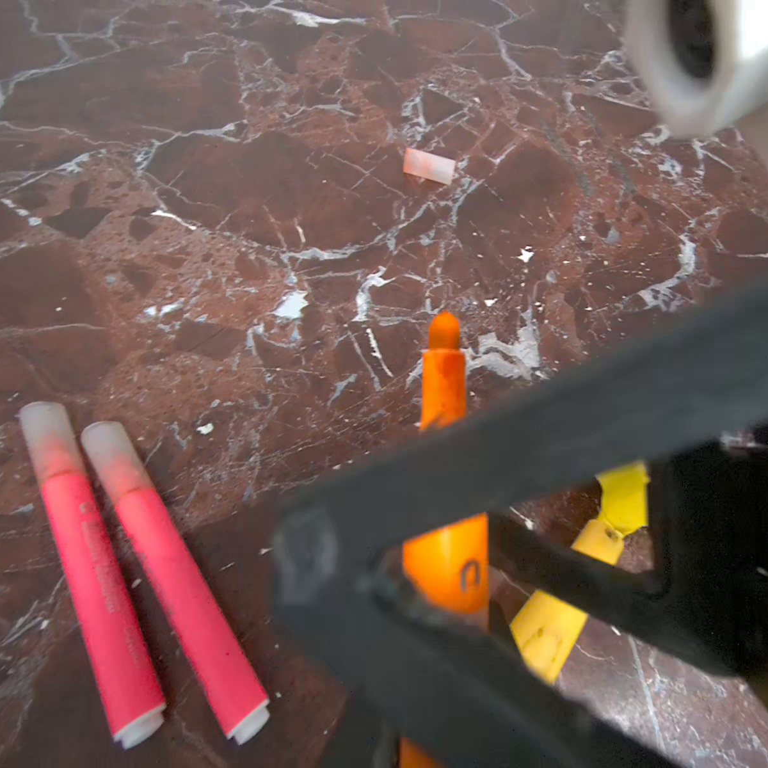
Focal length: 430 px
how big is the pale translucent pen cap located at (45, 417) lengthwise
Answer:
about 3.3 cm
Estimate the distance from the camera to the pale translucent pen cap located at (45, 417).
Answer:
about 18.5 cm
